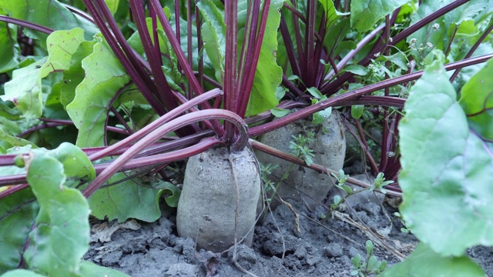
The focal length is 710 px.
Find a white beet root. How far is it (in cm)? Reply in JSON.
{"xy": [219, 198], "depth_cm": 95.2}
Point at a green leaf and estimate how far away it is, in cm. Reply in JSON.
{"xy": [96, 94], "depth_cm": 99.4}
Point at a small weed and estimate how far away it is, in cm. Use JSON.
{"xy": [303, 147], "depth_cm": 106.7}
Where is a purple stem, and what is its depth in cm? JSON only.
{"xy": [168, 130], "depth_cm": 80.9}
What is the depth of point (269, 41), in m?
0.992
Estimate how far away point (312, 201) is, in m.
1.103
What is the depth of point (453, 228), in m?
0.727
